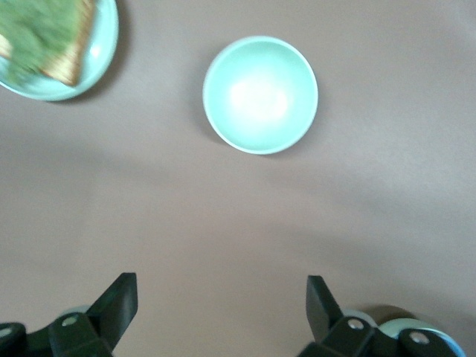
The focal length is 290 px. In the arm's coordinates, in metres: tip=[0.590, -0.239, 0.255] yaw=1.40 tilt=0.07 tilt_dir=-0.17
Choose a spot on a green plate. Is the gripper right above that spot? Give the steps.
Green plate: at (104, 44)
Spot straight below the gripper: (233, 195)
Offset right in the image ≈ -0.165 m
Offset up in the image ≈ 0.209 m
Image right, in the arm's axes = (cos(yaw), sin(yaw)) = (cos(1.40), sin(1.40)) = (0.170, 0.985)
Image up, in the arm's axes = (-sin(yaw), cos(yaw)) = (-0.985, 0.170)
Move = offset right × image right + offset up × image up = -0.165 × (0.170, 0.985) + 0.209 × (-0.985, 0.170) = (-0.234, -0.127) m
Target = tip + move = (0.590, -0.239) + (-0.234, -0.127) = (0.356, -0.366) m
Distance to move = √((-0.234)² + (-0.127)²) = 0.266 m
Lined up (within 0.02 m)? 0.266 ≥ 0.02, so no
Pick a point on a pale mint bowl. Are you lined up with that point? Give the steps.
Pale mint bowl: at (259, 95)
Spot straight below the gripper: (233, 195)
Offset right in the image ≈ 0.039 m
Offset up in the image ≈ 0.140 m
Image right, in the arm's axes = (cos(yaw), sin(yaw)) = (cos(1.40), sin(1.40)) = (0.170, 0.985)
Image up, in the arm's axes = (-sin(yaw), cos(yaw)) = (-0.985, 0.170)
Move = offset right × image right + offset up × image up = 0.039 × (0.170, 0.985) + 0.140 × (-0.985, 0.170) = (-0.131, 0.062) m
Target = tip + move = (0.590, -0.239) + (-0.131, 0.062) = (0.459, -0.177) m
Distance to move = √((-0.131)² + 0.062²) = 0.145 m
Lined up (within 0.02 m)? 0.145 ≥ 0.02, so no
